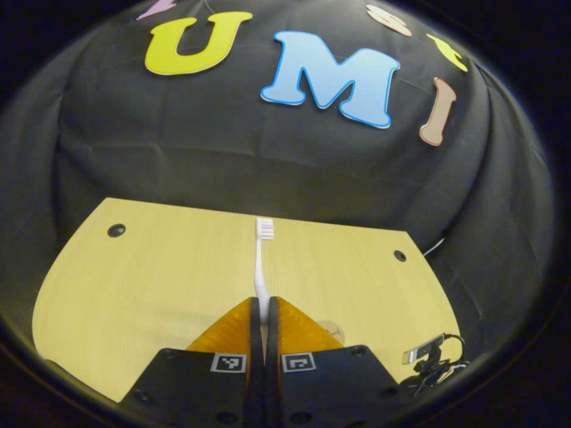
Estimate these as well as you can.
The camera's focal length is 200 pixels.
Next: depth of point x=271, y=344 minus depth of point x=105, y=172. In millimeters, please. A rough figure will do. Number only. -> -421
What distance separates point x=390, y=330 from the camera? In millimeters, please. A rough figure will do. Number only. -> 352
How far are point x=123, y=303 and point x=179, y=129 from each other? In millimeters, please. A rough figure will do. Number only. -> 554
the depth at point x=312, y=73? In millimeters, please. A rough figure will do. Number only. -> 393
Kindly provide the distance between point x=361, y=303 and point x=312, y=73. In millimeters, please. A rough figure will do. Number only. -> 694
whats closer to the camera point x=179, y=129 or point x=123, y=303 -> point x=123, y=303
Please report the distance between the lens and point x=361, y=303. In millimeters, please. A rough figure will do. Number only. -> 421
